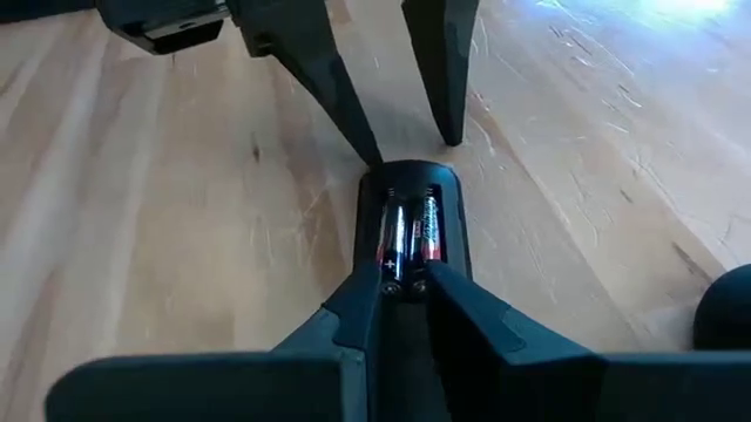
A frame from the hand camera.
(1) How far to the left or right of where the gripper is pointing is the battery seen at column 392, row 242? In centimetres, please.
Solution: 0.5cm left.
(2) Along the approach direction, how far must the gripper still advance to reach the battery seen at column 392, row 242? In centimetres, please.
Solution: 1.7cm.
